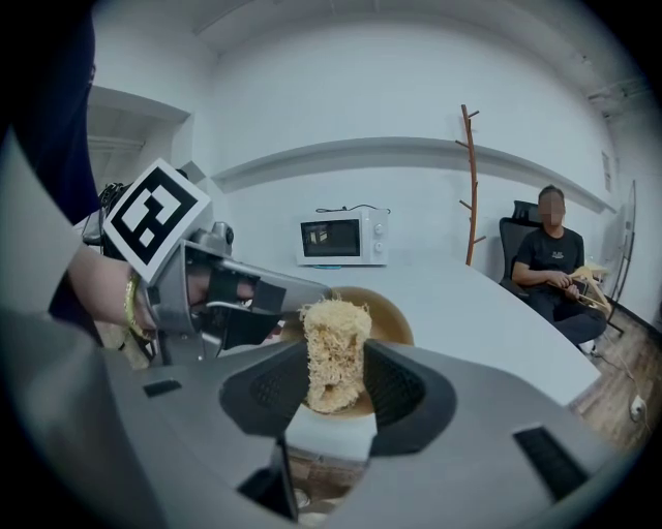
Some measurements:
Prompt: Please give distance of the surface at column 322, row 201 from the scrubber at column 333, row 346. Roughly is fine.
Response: 112 cm.

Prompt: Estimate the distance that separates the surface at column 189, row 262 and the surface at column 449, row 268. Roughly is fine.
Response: 81 cm.

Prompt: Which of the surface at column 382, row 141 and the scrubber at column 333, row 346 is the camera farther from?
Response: The surface at column 382, row 141.

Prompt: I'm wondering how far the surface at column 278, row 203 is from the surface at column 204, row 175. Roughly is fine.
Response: 78 cm.

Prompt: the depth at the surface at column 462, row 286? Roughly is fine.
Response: 45 cm.

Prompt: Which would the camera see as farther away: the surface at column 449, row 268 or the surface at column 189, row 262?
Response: The surface at column 449, row 268.

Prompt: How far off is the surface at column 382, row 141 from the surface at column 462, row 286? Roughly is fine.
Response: 96 cm.

